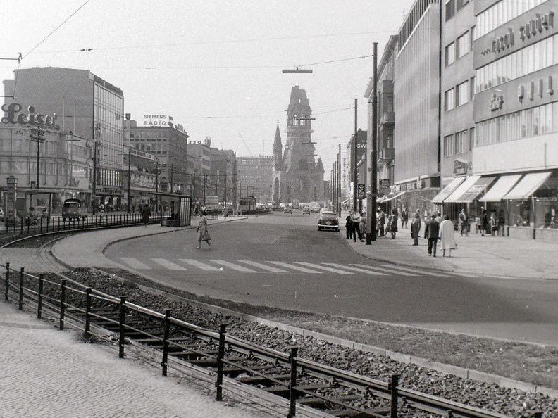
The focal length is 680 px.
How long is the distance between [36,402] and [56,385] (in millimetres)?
696

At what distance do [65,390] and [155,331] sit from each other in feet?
12.5

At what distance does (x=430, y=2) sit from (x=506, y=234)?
32.3 metres

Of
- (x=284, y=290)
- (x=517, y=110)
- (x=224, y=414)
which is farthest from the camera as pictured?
(x=517, y=110)

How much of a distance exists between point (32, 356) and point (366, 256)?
20596 millimetres

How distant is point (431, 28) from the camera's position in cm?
6089

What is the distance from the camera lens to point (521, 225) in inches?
1631

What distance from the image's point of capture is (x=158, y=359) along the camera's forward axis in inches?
345

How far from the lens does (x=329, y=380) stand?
7.81 meters

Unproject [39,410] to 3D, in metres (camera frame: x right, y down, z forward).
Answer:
(-2.24, 1.89, 6.39)

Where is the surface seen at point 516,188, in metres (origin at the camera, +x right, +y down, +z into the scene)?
(13.79, -1.17, 39.48)

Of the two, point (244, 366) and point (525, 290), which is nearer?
point (244, 366)

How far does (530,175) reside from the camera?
39223 mm

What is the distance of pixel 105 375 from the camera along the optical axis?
7851 mm

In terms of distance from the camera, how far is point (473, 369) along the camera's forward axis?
800 centimetres

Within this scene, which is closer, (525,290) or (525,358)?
(525,358)

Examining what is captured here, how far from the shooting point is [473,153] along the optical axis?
155 ft

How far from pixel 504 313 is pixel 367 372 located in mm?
5688

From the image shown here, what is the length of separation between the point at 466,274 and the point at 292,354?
15.9 meters

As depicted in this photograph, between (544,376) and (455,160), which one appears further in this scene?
(455,160)

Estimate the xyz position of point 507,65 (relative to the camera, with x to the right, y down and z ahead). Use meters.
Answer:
(13.90, -8.76, 41.20)

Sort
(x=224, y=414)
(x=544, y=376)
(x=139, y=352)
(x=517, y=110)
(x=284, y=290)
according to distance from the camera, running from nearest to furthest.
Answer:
1. (x=224, y=414)
2. (x=544, y=376)
3. (x=139, y=352)
4. (x=284, y=290)
5. (x=517, y=110)

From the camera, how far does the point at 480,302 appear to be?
14.6m
